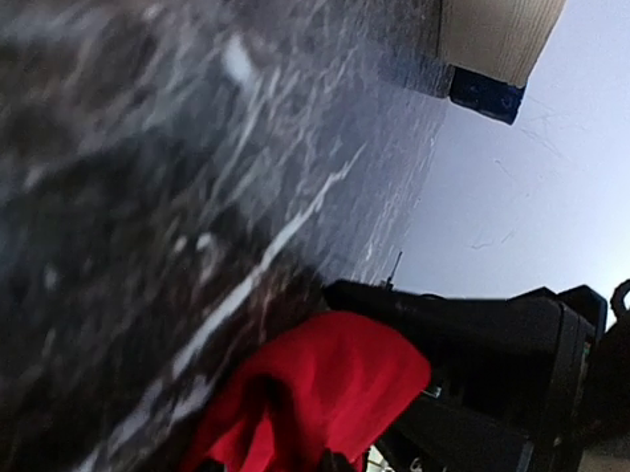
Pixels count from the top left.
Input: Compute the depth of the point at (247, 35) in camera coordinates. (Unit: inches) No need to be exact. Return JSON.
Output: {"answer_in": 2}
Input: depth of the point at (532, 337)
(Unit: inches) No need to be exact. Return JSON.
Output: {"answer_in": 5}
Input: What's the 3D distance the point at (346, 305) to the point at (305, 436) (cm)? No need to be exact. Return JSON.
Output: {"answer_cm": 6}
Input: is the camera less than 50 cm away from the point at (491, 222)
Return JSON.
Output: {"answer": false}
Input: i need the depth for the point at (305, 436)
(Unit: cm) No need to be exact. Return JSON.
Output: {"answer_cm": 9}
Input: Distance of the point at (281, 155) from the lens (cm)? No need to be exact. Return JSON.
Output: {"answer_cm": 7}
